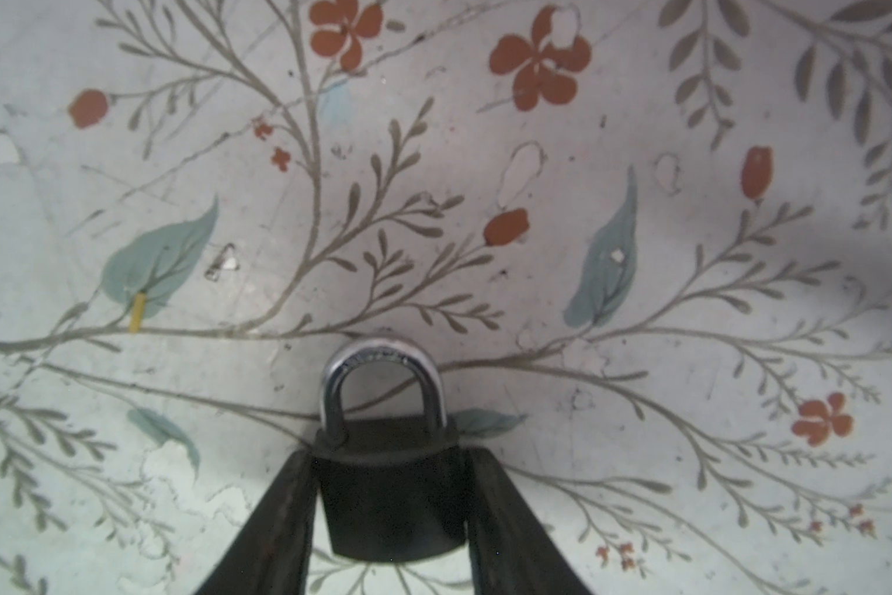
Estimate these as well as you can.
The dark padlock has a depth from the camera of 8.1 cm.
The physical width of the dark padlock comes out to 3.2 cm.
